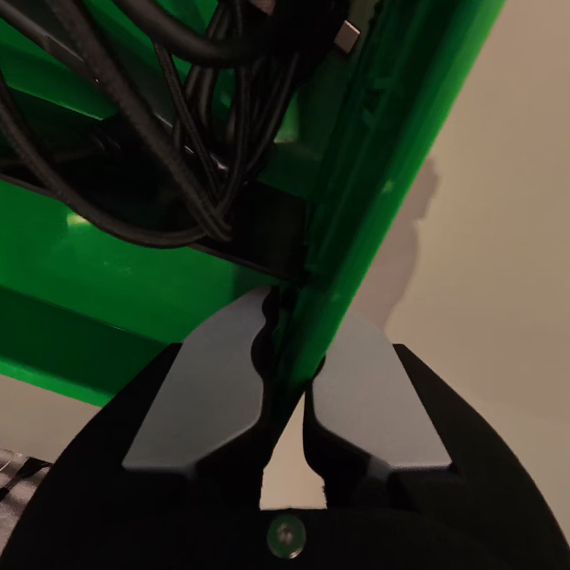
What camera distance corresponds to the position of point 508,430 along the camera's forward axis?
0.21 metres

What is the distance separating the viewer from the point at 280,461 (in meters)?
0.28

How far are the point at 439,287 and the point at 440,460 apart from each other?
0.13 m

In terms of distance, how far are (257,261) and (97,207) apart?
4.6 centimetres

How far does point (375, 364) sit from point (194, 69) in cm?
10.8

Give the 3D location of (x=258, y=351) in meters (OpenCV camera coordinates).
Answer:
(-0.007, 0.021, 0.096)

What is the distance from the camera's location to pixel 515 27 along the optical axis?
0.12 meters

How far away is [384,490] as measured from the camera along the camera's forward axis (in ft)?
0.18

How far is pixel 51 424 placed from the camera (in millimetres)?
312

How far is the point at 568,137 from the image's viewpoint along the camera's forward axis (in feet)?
0.44

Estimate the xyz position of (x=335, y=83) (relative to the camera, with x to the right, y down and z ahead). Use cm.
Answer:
(1.9, -7.3, 12.7)

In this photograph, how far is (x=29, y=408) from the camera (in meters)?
0.30

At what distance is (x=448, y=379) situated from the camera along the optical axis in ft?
0.67

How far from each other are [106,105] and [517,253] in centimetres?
20.0

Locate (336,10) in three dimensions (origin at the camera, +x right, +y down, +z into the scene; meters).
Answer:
(0.016, -0.083, 0.107)

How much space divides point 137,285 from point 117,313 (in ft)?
0.10

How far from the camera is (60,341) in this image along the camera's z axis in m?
0.21
